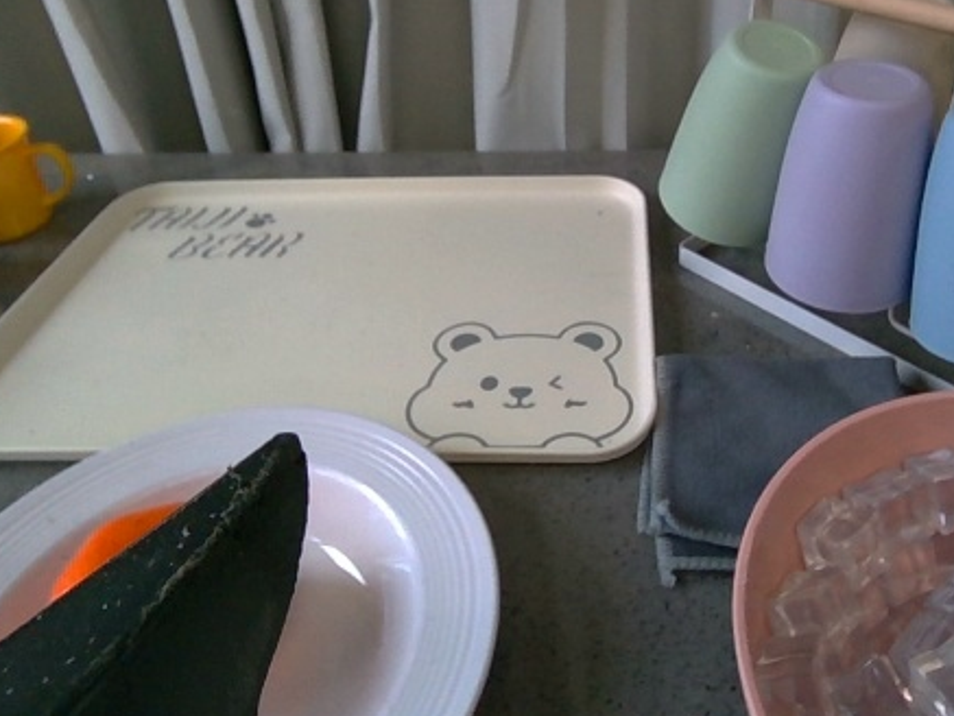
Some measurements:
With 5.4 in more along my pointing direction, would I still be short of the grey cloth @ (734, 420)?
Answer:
yes
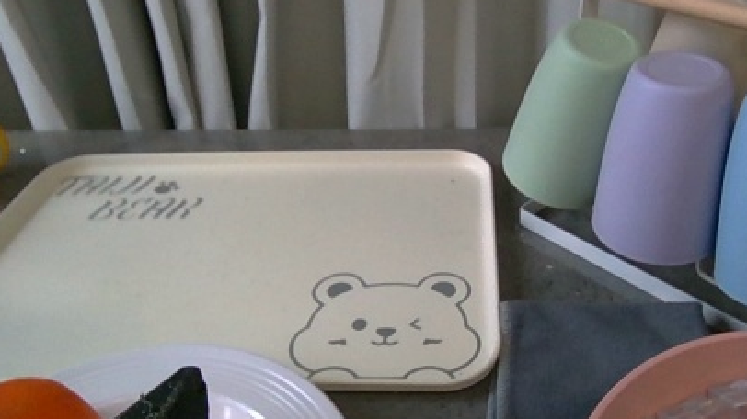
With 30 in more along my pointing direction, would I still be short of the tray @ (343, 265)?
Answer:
no
